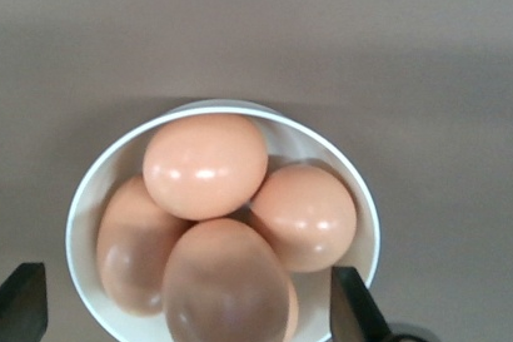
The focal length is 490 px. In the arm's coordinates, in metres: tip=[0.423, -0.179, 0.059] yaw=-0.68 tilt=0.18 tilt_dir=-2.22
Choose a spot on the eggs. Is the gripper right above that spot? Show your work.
Eggs: pixel (222, 297)
Where the gripper would land: (193, 268)
Gap right in the image ≈ 0.010 m
Gap up in the image ≈ -0.004 m
Image right, in the arm's axes = (cos(yaw), sin(yaw)) = (cos(-0.68), sin(-0.68)) = (0.778, -0.629)
Image up, in the arm's axes = (-sin(yaw), cos(yaw)) = (0.629, 0.778)
Move = gap right × image right + gap up × image up = 0.010 × (0.778, -0.629) + (-0.004) × (0.629, 0.778) = (0.005, -0.009) m
Target = tip + move = (0.423, -0.179) + (0.005, -0.009) = (0.428, -0.188) m
Length of the move = √(0.005² + (-0.009)²) = 0.010 m
Lined up (within 0.02 m)? 0.010 < 0.02, so yes
